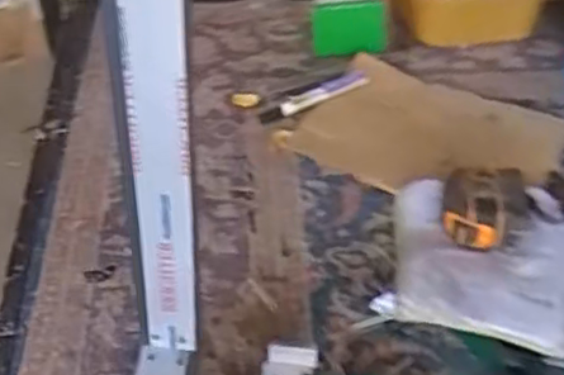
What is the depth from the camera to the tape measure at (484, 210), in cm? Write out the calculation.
Edge pixels: (440, 208), (528, 208)
Real span across the view ≈ 8.3 cm
Apparent span = 528 − 440 = 88 px
Focal length ≈ 820 px
Distance = focal length × real span ÷ apparent span = 820 × 8.3 ÷ 88 = 77.3 cm
